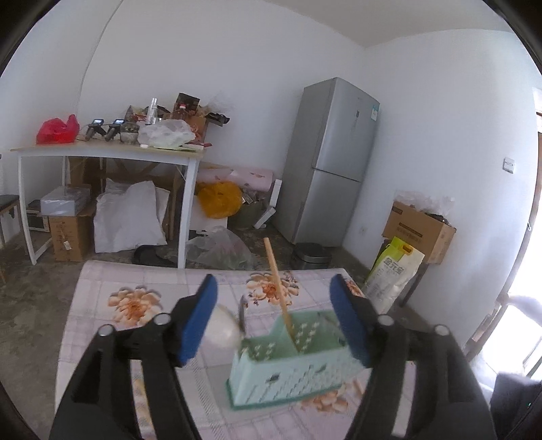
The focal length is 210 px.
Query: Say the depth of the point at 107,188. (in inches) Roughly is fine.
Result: 42
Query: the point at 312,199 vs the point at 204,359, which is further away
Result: point at 312,199
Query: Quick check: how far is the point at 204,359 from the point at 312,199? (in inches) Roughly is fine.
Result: 64
